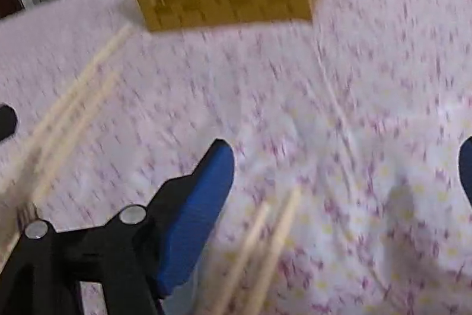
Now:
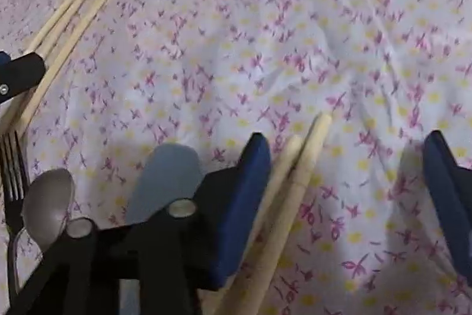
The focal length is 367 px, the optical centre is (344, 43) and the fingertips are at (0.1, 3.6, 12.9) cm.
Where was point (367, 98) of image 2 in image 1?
[329, 175]
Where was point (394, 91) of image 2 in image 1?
[352, 169]
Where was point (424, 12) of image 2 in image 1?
[379, 99]
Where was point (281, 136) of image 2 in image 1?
[261, 208]
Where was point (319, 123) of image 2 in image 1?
[290, 197]
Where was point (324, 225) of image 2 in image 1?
[298, 277]
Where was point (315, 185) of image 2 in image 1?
[289, 246]
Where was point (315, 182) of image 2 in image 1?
[289, 243]
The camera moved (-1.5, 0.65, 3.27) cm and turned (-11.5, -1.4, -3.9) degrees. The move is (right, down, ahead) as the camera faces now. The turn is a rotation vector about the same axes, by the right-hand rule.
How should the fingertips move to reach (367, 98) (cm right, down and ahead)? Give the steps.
Match in image 1: (329, 175)
Lens distortion: small
Without the rotation = (329, 175) rotated by (11.5, 1.4, 3.9) degrees = (332, 95)
Disparity in x = 332 − 367 = -35 px
Pixels from centre = 332 − 344 = -12 px
Depth = (focal length × move right − pixels from centre × move ahead) / disparity = (367 × (-1.5) − (-12) × 3.27) / (-35) = (-550.5 − (-39.24)) / (-35) = -511.26 / (-35) = 14.6 cm
Right of the camera = (x − centre x) × depth / focal length = (367 − 344) × 14.6 / 367 = 0.9 cm
Down from the camera = (y − centre y) × depth / focal length = (98 − 43) × 14.6 / 367 = 2.2 cm
Offset = (right, down, depth) − fingertips = (0.9, 2.2, 14.6) − (0.1, 3.6, 12.9) = (0.8, -1.4, 1.7) cm
Would the fingertips close on that exact spot? no
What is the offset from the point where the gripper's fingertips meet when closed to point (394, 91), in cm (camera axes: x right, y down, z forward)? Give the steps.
Match in image 1: (352, 169)
Lens distortion: small
Without the rotation = (352, 169) rotated by (11.5, 1.4, 3.9) degrees = (355, 92)
Disparity in x = 355 − 394 = -39 px
Pixels from centre = 355 − 344 = 11 px
Depth = (focal length × move right − pixels from centre × move ahead) / disparity = (367 × (-1.5) − 11 × 3.27) / (-39) = (-550.5 − 35.97) / (-39) = -586.47 / (-39) = 15.0 cm
Right of the camera = (x − centre x) × depth / focal length = (394 − 344) × 15.0 / 367 = 2.0 cm
Down from the camera = (y − centre y) × depth / focal length = (91 − 43) × 15.0 / 367 = 2.0 cm
Offset = (right, down, depth) − fingertips = (2.0, 2.0, 15.0) − (0.1, 3.6, 12.9) = (1.9, -1.6, 2.1) cm
Would the fingertips close on that exact spot? no
